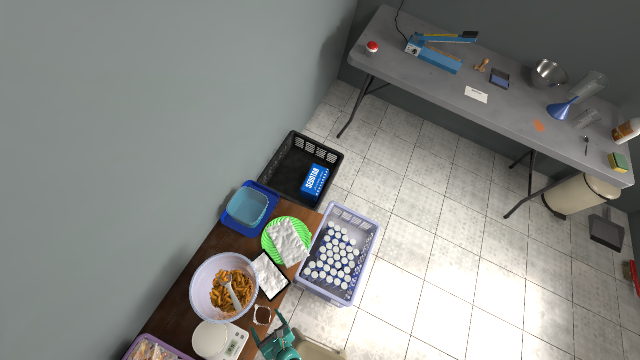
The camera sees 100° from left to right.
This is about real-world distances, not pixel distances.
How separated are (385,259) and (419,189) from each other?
618 mm

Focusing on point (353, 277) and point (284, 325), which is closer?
point (284, 325)

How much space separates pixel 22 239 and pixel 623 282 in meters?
3.132

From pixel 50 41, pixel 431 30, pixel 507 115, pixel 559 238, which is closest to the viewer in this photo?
pixel 50 41

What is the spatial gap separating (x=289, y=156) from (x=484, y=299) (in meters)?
1.553

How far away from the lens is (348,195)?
1.894 metres

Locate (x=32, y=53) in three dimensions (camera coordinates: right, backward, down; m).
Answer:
(-0.370, -0.346, -0.163)

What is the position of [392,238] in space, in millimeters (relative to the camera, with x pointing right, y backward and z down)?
(486, -1800, 392)

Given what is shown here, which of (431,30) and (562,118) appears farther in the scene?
(431,30)

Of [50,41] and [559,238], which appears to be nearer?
[50,41]

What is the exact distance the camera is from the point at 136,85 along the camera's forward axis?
1.678 feet

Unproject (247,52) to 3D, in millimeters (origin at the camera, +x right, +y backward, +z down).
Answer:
(-223, -824, -392)

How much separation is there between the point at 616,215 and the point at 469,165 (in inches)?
50.54

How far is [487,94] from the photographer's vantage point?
4.852 feet

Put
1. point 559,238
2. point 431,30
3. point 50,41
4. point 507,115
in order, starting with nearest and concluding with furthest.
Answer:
point 50,41 → point 507,115 → point 431,30 → point 559,238

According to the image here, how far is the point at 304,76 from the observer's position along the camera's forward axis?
148.4 cm

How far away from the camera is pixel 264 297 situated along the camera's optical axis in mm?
1135

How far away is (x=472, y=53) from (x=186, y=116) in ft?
5.581

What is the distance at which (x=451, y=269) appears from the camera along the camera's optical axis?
5.799 feet

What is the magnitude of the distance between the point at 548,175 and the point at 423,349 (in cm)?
183.3

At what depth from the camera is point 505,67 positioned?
1628 mm

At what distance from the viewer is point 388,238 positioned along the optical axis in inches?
70.68

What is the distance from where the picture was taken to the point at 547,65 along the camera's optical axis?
1.572m
